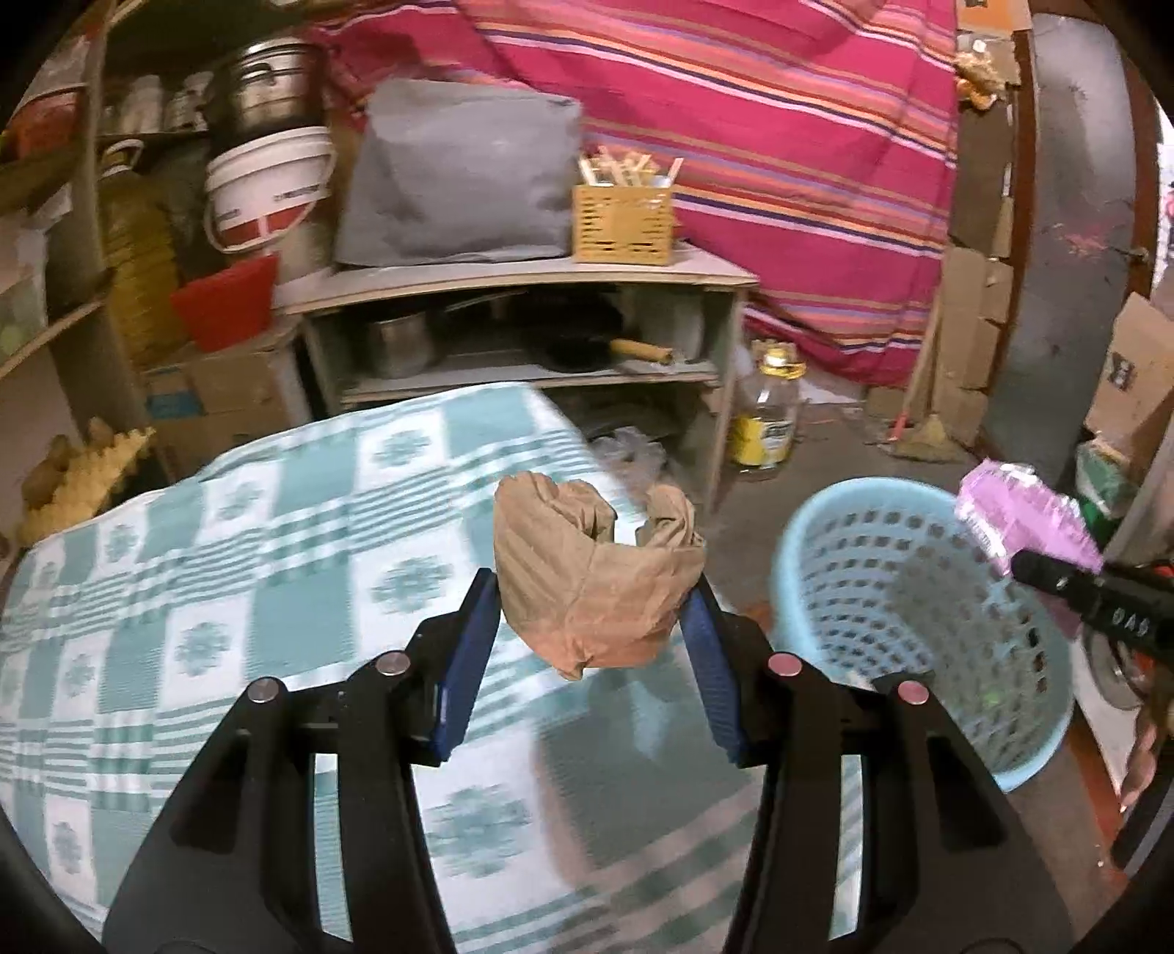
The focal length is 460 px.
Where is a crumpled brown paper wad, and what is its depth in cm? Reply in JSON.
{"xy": [595, 580], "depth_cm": 10.3}
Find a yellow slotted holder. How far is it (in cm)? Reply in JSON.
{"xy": [624, 224], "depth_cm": 63.8}
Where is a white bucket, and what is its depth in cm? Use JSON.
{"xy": [268, 188], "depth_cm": 58.6}
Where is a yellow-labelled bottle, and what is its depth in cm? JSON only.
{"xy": [767, 419], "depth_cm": 104.3}
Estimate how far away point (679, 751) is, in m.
0.17
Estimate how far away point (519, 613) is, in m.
0.11
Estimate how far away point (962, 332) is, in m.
1.13
